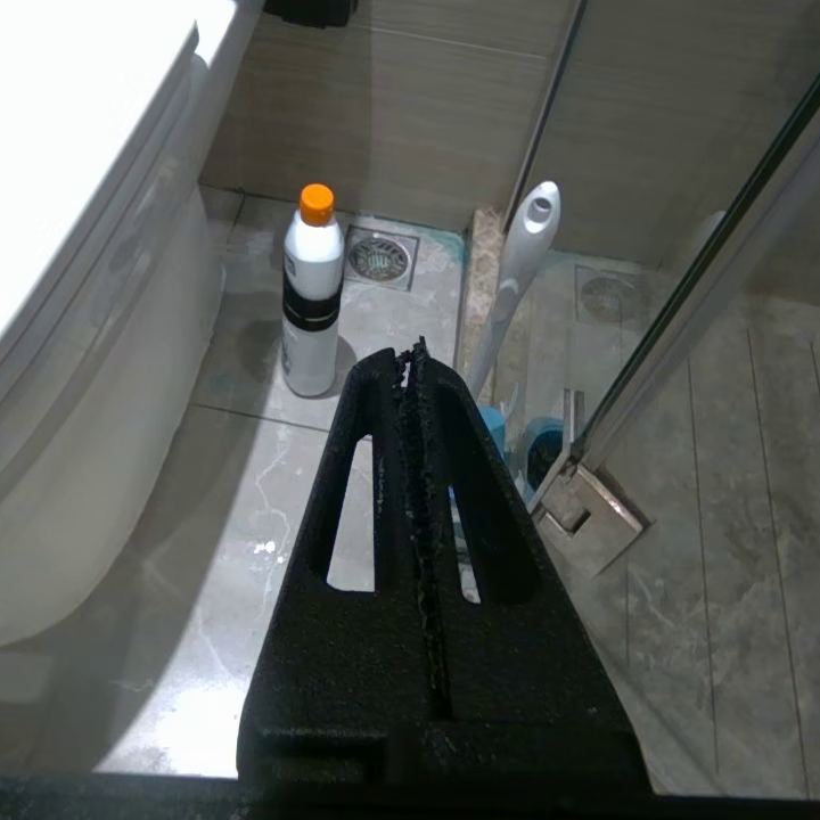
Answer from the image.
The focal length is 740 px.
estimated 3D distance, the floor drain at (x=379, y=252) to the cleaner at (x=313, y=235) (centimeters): 31.3
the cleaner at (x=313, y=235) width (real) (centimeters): 5.6
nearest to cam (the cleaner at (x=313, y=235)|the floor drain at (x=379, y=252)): cleaner
